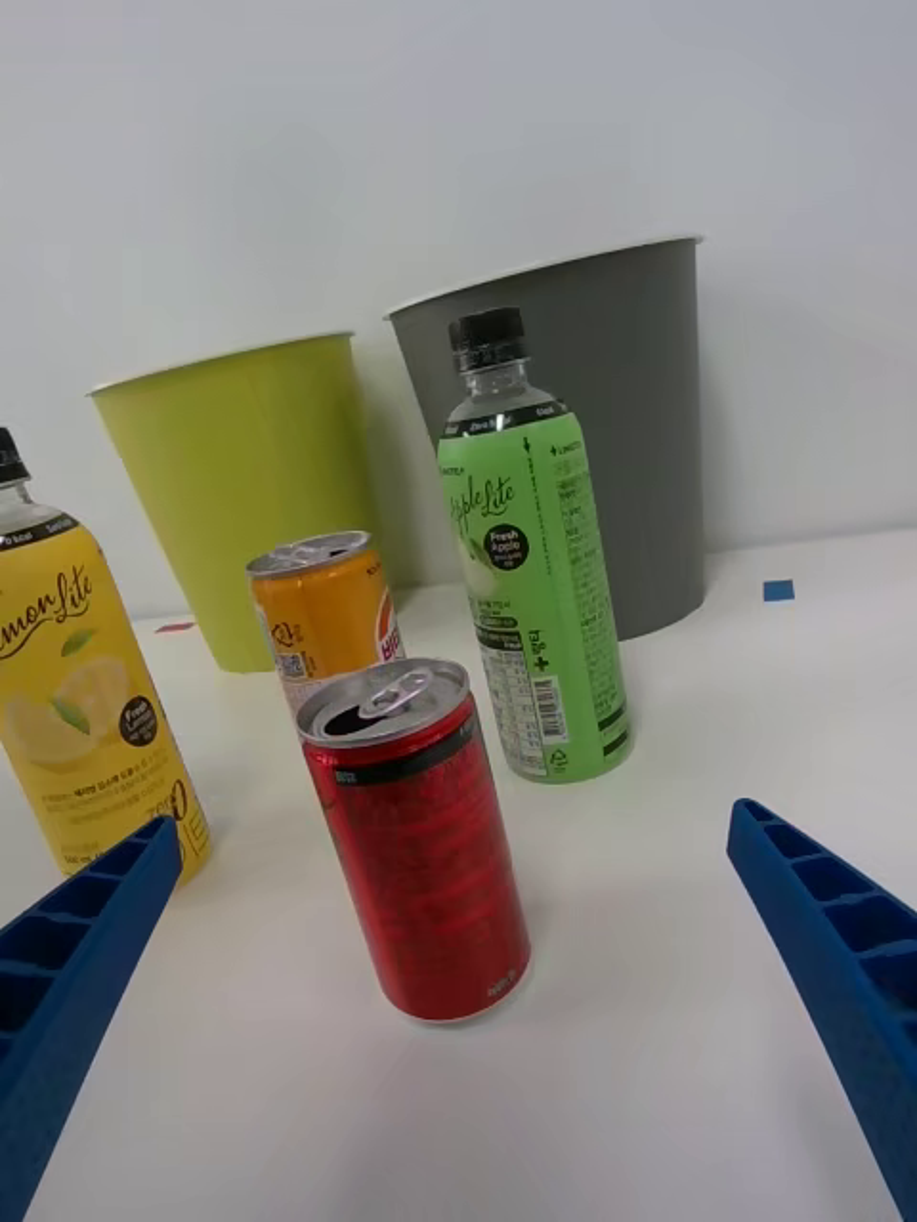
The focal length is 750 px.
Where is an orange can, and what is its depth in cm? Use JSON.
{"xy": [331, 611], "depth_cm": 28.4}
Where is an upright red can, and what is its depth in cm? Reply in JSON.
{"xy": [417, 839], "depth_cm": 20.8}
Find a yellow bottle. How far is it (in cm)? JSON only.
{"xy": [79, 695], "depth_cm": 29.5}
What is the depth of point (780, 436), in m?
0.571
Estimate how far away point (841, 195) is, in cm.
50.0
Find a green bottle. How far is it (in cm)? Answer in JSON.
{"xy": [533, 583], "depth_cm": 31.2}
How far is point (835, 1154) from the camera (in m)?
0.176
